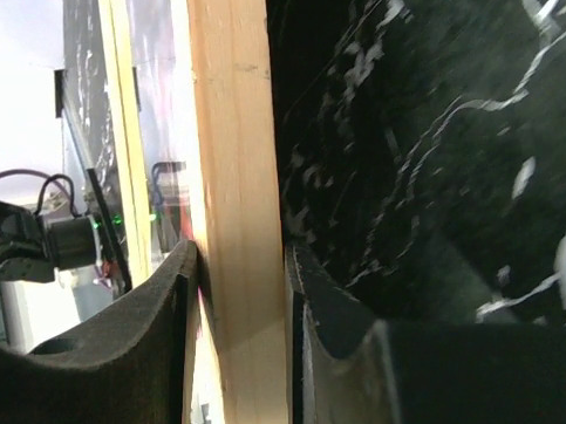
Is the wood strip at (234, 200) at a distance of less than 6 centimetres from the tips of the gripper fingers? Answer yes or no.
yes
